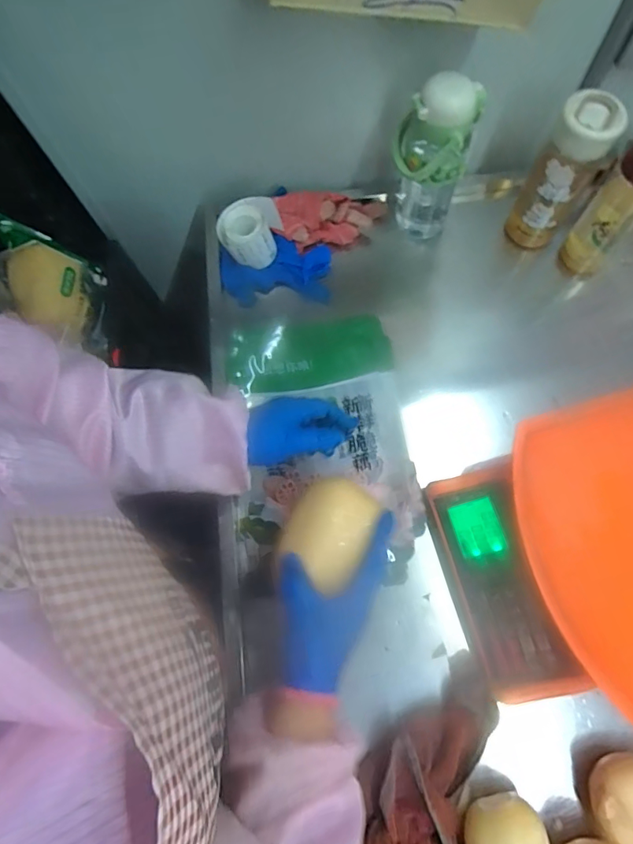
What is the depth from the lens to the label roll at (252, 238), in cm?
67.5
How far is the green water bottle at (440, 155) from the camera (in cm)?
63.0
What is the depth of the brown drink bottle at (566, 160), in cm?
63.1
